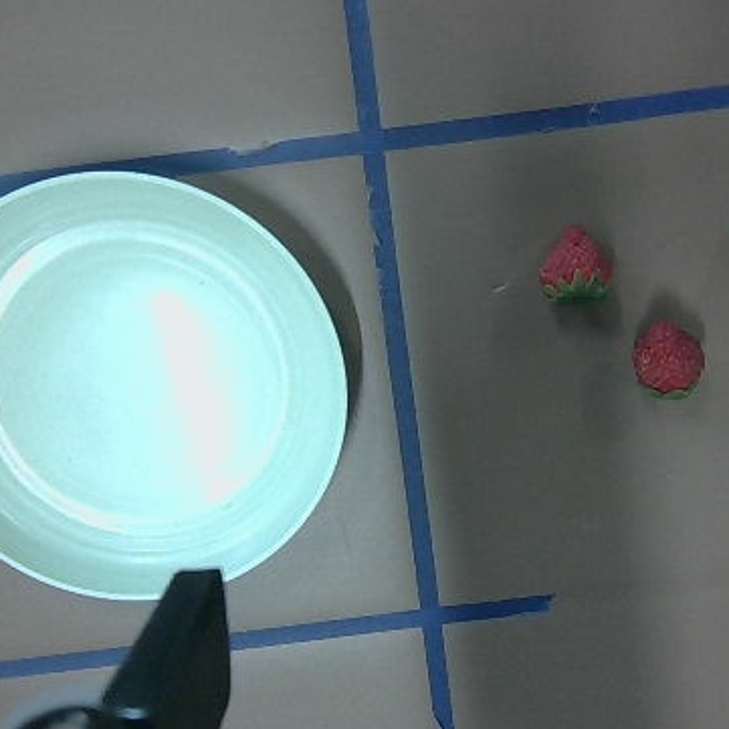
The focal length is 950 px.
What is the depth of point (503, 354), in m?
0.45
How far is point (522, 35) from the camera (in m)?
0.41
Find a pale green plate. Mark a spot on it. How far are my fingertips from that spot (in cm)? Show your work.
Where the fingertips would meet: at (508, 591), depth ≈ 15.9 cm
Pale green plate: at (126, 384), depth ≈ 43.8 cm
Ahead = object depth - fingertip depth = 43.8 - 15.9 = 27.9 cm
Right of the fingertips ≈ -15.7 cm
Down from the fingertips ≈ -2.8 cm
Total distance = √(ahead² + right² + down²) = √(27.9² + (-15.7)² + (-2.8)²) = 32.1 cm
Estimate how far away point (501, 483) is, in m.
0.46
